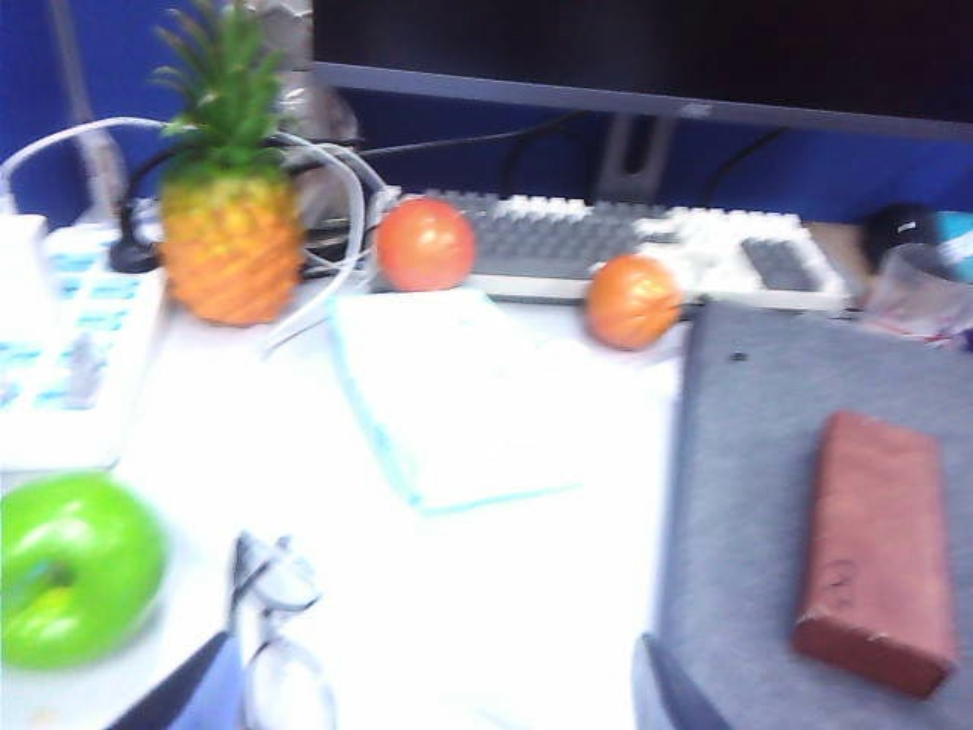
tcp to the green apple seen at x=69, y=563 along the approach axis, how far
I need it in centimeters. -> 14.2
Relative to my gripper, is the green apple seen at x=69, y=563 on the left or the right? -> left
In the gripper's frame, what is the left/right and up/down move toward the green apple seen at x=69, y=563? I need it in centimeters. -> 16.8 to the left; 12.8 down
